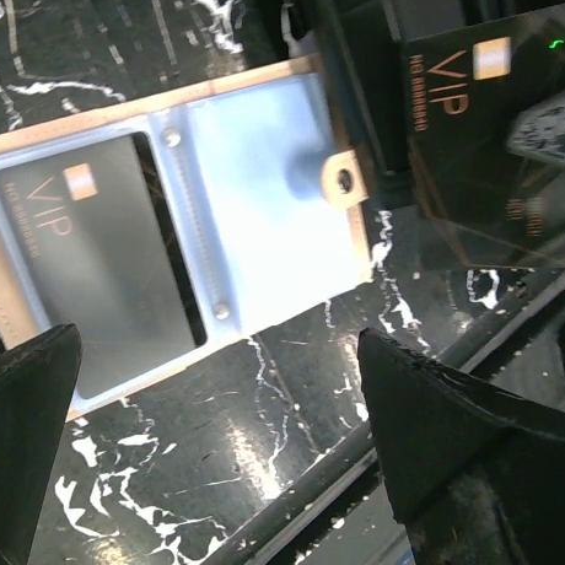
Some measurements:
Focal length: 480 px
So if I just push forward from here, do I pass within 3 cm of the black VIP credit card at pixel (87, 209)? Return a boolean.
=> false
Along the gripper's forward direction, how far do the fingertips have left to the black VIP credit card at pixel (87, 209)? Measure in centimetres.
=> 4.3
